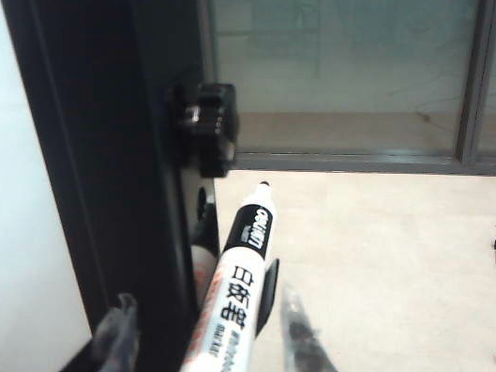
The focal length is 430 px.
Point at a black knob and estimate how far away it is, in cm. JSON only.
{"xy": [210, 120], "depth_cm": 9.4}
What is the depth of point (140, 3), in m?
0.075
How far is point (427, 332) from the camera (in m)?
1.098
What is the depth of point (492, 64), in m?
1.633
